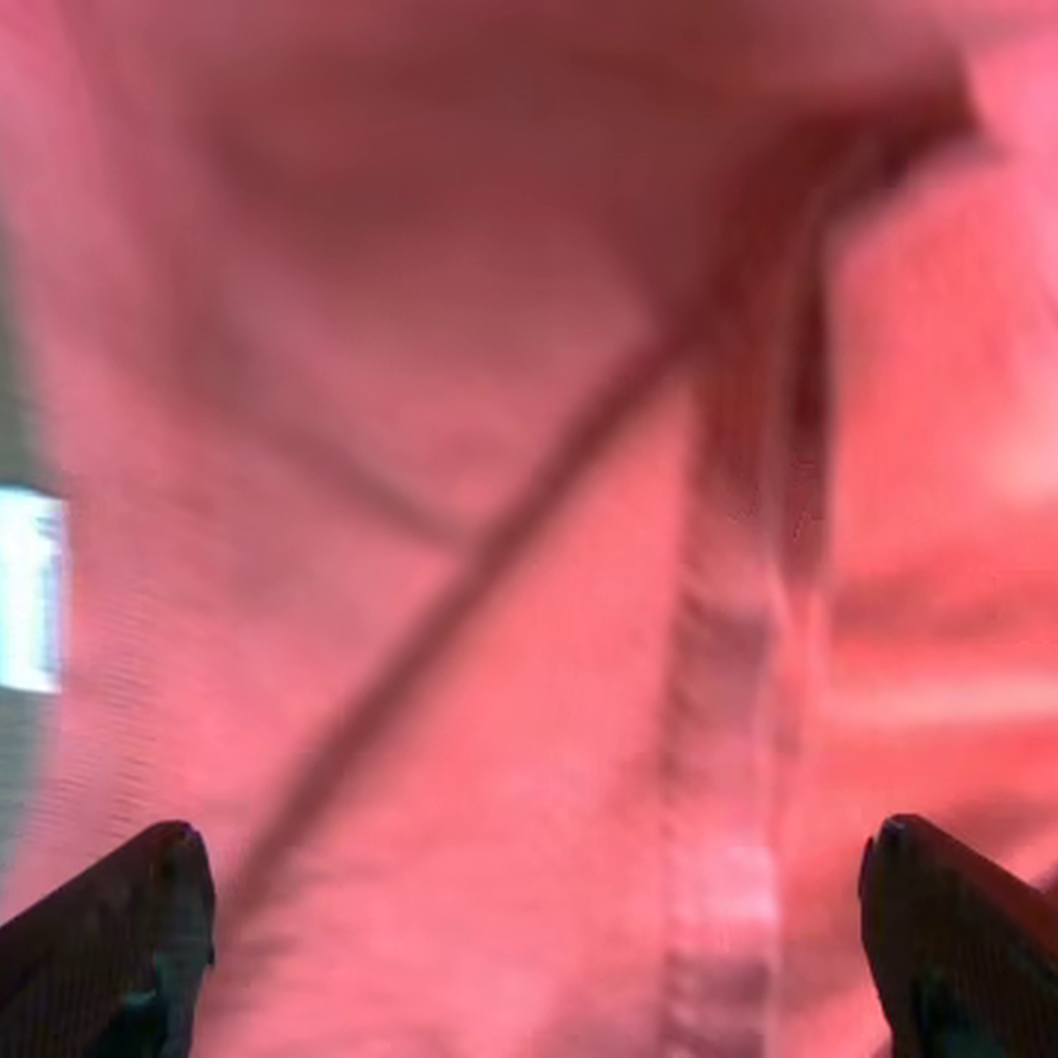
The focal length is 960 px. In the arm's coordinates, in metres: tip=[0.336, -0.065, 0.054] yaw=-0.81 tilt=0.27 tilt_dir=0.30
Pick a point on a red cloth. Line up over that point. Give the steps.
Red cloth: pixel (756, 407)
Going straight down, the gripper lands at: (487, 653)
Gap right in the image ≈ 0.044 m
Gap up in the image ≈ 0.040 m
Image right, in the arm's axes = (cos(yaw), sin(yaw)) = (cos(-0.81), sin(-0.81)) = (0.689, -0.724)
Image up, in the arm's axes = (-sin(yaw), cos(yaw)) = (0.724, 0.689)
Move = gap right × image right + gap up × image up = 0.044 × (0.689, -0.724) + 0.040 × (0.724, 0.689) = (0.059, -0.004) m
Target = tip + move = (0.336, -0.065) + (0.059, -0.004) = (0.395, -0.069) m
Distance to move = √(0.059² + (-0.004)²) = 0.059 m
Lined up to begin with (within 0.02 m)? 0.059 ≥ 0.02, so no
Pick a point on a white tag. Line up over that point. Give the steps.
White tag: pixel (13, 515)
Going straight down, the gripper lands at: (487, 653)
Gap right in the image ≈ -0.072 m
Gap up in the image ≈ 0.023 m
Image right, in the arm's axes = (cos(yaw), sin(yaw)) = (cos(-0.81), sin(-0.81)) = (0.689, -0.724)
Image up, in the arm's axes = (-sin(yaw), cos(yaw)) = (0.724, 0.689)
Move = gap right × image right + gap up × image up = -0.072 × (0.689, -0.724) + 0.023 × (0.724, 0.689) = (-0.033, 0.068) m
Target = tip + move = (0.336, -0.065) + (-0.033, 0.068) = (0.303, 0.003) m
Distance to move = √((-0.033)² + 0.068²) = 0.076 m
Lined up to begin with (within 0.02 m)? 0.076 ≥ 0.02, so no
